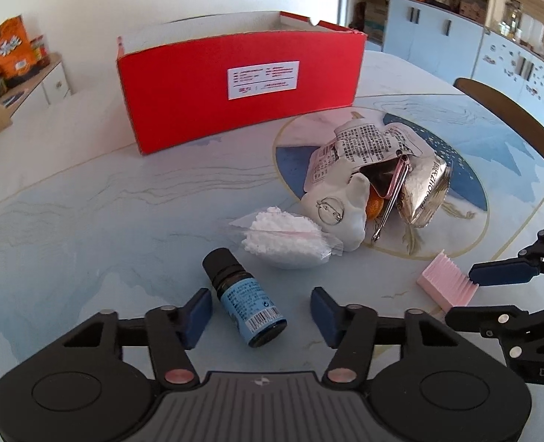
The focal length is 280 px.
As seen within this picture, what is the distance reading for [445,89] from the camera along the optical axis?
1.584 feet

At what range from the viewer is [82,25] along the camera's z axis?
68.2cm

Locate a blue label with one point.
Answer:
[245,307]

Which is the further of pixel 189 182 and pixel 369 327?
pixel 189 182

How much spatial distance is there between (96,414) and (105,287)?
15.2cm

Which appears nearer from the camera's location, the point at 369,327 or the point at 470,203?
the point at 369,327

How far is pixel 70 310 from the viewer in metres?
0.152

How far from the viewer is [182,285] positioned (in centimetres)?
17.3

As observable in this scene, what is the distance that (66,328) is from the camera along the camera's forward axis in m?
0.142

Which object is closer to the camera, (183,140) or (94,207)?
(94,207)

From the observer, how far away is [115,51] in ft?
2.755

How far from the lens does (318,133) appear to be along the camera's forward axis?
0.983 feet

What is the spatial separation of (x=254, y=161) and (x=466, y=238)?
213mm

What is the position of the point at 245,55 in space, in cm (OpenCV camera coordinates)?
(-2.4, -16.0, 23.4)

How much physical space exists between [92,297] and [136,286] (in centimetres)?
3.6

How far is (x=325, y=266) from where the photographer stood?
7.34 inches

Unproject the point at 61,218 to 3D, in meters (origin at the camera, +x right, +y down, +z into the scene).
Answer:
(-0.199, -0.003, 0.208)

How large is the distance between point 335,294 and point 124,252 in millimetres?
155
